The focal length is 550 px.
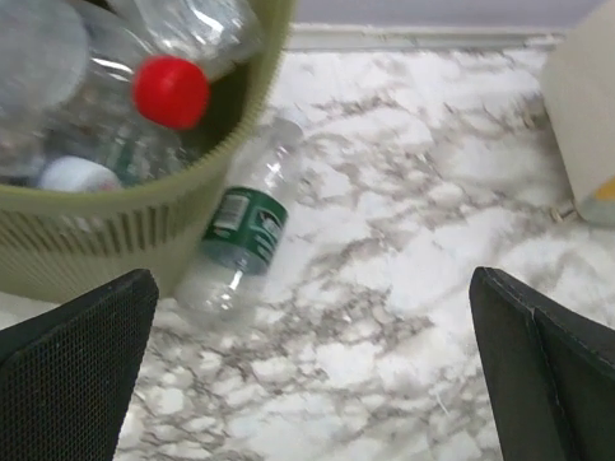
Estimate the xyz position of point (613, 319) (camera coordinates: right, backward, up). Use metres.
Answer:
(0.341, -0.598, -0.099)

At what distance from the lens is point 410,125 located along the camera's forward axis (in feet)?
2.045

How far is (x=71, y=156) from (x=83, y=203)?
0.215 ft

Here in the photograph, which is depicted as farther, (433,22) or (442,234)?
(433,22)

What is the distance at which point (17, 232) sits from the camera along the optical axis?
259 mm

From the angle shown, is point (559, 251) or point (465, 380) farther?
point (559, 251)

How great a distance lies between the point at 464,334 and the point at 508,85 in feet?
1.084

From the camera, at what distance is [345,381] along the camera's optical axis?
508 mm

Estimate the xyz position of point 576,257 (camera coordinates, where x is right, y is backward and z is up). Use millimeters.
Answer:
(307, -614, -31)

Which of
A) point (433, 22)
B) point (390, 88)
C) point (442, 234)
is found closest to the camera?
point (442, 234)

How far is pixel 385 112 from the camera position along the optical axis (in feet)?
2.036

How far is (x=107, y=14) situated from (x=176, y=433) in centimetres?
33.0

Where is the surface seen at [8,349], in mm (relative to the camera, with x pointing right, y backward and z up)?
(-49, -93, -19)

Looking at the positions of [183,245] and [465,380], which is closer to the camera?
[183,245]

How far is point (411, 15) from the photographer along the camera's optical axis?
0.661 m

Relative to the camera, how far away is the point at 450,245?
0.582m

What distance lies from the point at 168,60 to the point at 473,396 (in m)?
0.431

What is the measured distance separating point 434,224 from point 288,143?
6.99 inches

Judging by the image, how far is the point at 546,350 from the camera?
0.317ft

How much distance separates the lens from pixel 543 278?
595mm

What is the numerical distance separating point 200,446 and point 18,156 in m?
0.320

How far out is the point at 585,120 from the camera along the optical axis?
0.535 meters

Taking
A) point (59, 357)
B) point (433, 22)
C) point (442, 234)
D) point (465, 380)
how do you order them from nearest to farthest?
point (59, 357)
point (465, 380)
point (442, 234)
point (433, 22)
